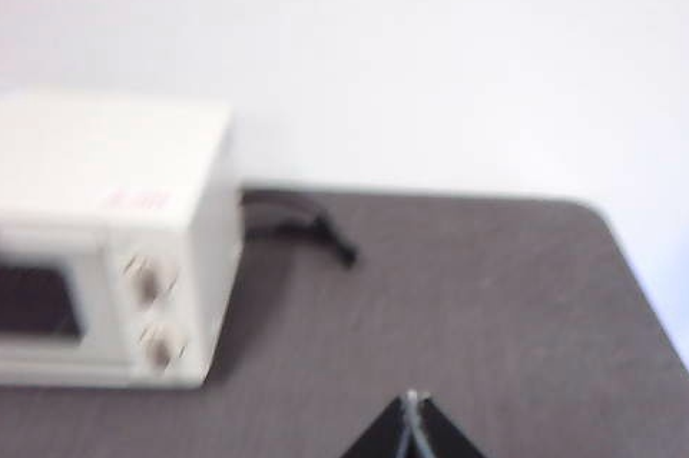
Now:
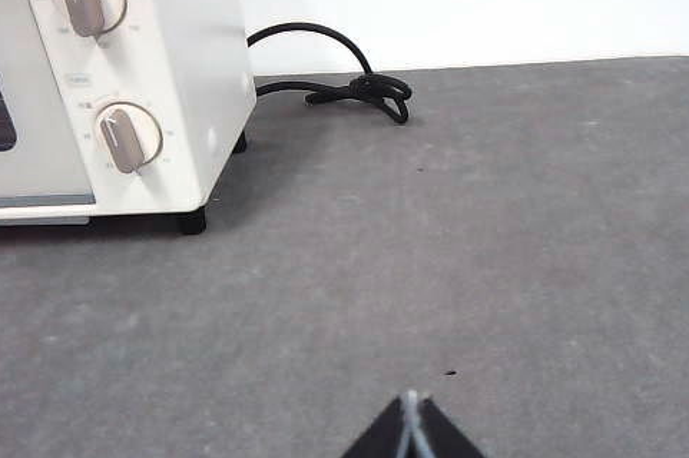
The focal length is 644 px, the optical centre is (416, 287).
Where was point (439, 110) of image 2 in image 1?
[377, 253]
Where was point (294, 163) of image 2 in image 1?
[265, 309]
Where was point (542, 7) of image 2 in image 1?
[467, 158]
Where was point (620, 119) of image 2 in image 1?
[508, 279]
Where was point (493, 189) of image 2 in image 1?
[406, 353]
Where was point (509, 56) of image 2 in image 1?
[439, 187]
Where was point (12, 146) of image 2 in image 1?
[80, 342]
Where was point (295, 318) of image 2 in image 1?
out of view
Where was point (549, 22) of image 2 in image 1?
[472, 168]
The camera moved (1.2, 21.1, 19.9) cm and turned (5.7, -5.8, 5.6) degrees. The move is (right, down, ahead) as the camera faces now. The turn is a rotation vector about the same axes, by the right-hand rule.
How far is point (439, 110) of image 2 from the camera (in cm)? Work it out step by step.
Same point in image 1: (377, 253)
Lens distortion: small
Corrected for the turn = (377, 253) rotated by (-5.7, 5.8, -5.6) degrees = (442, 318)
Disparity in y = 318 - 110 = 208 px
Pixels from centre = 318 - 287 = 31 px
Depth = (focal length * move down - pixels from centre * move ahead) / disparity = (644 * 21.1 - 31 * 19.9) / 208 = (13588.4 - 616.9) / 208 = 12971.5 / 208 = 62.4 cm
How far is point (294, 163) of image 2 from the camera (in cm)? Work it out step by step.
Same point in image 1: (265, 309)
Lens distortion: small
Corrected for the turn = (265, 309) rotated by (-5.7, 5.8, -5.6) degrees = (337, 384)
Disparity in y = 384 - 163 = 221 px
Pixels from centre = 384 - 287 = 97 px
Depth = (focal length * move down - pixels from centre * move ahead) / disparity = (644 * 21.1 - 97 * 19.9) / 221 = (13588.4 - 1930.3) / 221 = 11658.1 / 221 = 52.8 cm
